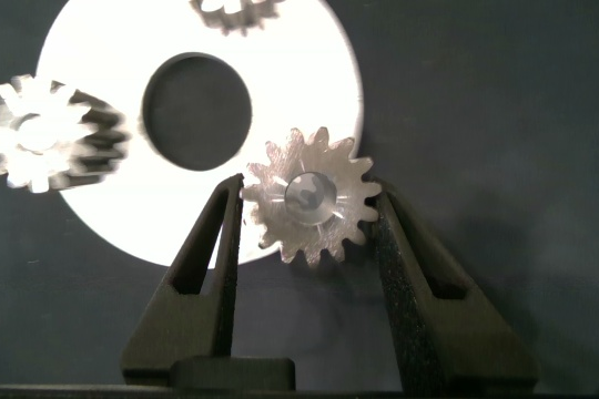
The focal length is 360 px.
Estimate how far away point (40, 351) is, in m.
0.172
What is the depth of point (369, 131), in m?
0.163
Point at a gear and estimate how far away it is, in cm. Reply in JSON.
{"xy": [310, 194], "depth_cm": 10.8}
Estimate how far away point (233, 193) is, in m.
0.108
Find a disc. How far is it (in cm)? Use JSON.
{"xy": [114, 38], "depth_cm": 15.1}
